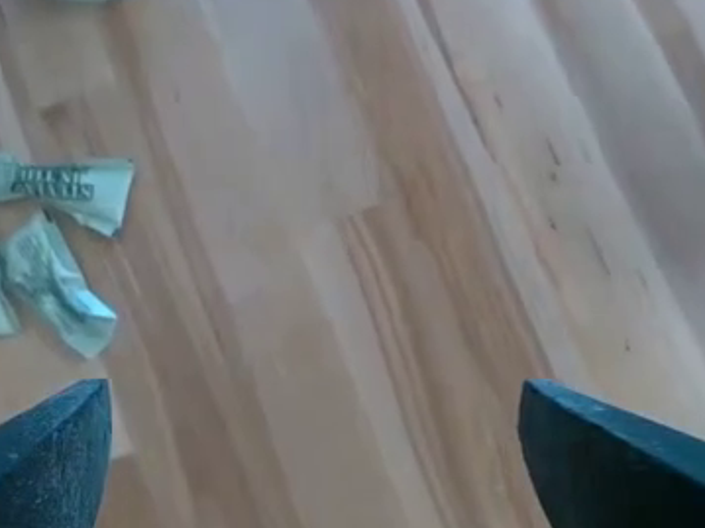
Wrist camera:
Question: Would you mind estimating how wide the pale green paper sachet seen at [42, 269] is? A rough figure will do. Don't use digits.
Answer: two centimetres

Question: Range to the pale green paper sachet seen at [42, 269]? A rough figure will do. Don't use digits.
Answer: twenty-five centimetres

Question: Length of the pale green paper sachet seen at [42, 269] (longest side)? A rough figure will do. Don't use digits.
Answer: six centimetres

